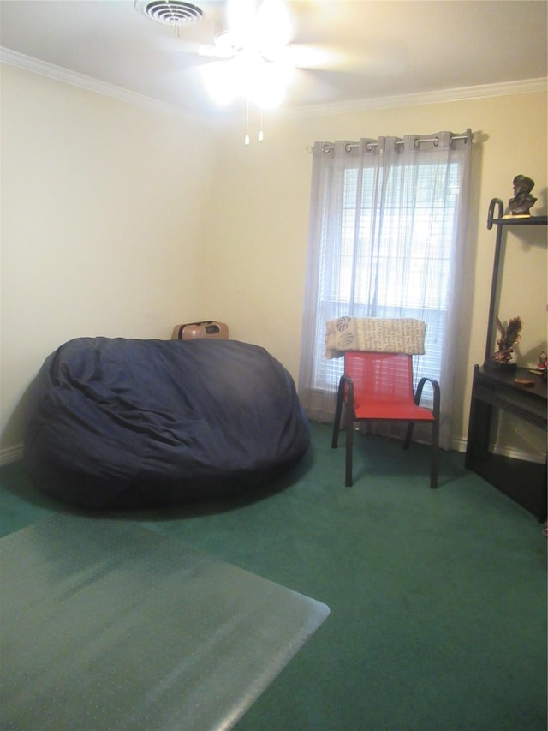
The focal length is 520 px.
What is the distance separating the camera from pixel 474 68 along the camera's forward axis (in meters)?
2.99

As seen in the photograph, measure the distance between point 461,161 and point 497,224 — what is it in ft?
1.70

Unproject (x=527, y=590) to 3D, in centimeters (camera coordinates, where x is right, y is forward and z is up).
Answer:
(109, 224, -96)

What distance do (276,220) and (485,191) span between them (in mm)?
1596

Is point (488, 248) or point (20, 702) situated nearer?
point (20, 702)

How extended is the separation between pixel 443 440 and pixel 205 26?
291cm

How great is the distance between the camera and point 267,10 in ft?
7.08

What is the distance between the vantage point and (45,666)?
5.76 feet

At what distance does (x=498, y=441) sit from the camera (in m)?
3.62

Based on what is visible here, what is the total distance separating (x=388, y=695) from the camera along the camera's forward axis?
5.55 ft

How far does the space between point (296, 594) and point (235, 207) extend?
3.28m

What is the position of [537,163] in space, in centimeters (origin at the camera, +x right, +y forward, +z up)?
(165, 329, 127)

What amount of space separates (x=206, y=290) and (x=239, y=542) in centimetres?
271

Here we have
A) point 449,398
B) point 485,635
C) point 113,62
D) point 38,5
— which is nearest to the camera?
point 485,635

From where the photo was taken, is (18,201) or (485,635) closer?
(485,635)

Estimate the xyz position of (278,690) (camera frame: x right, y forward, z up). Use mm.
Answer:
(15, 1689, -1046)

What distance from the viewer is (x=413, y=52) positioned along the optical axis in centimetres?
276

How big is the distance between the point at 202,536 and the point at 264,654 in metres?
0.80

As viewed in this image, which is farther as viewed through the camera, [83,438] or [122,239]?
[122,239]

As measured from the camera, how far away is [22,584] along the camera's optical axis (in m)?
2.14

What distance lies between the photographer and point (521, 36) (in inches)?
99.4

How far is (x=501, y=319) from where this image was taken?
350 centimetres

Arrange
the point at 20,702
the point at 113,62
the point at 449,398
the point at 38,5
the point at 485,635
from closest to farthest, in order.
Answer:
1. the point at 20,702
2. the point at 485,635
3. the point at 38,5
4. the point at 113,62
5. the point at 449,398
